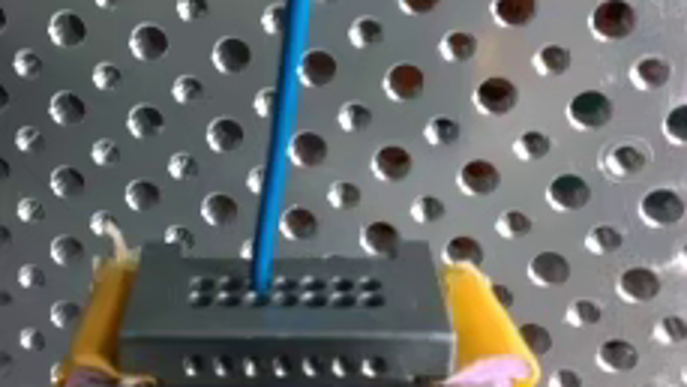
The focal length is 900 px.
est. distance the surface at [559, 280] to the black connector located at [289, 337] (centimeters): 12.6
the surface at [559, 280] camera distance (centimeters): 22.1
the black connector located at [289, 337] vs the surface at [64, 283] closest: black connector located at [289, 337]
the surface at [670, 247] depth value (centimeters): 21.3
the surface at [205, 223] range from camera (centimeters): 22.5
the surface at [193, 349] distance from lens (centimeters): 11.0
more distant of the surface at [130, 328] / the surface at [310, 160]: surface at [310, 160]
